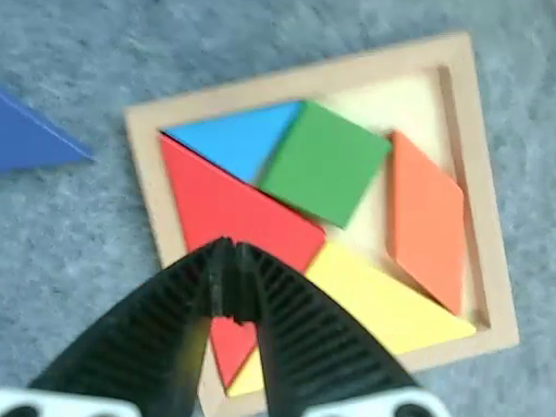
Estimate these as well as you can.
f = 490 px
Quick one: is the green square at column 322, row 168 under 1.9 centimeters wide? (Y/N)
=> N
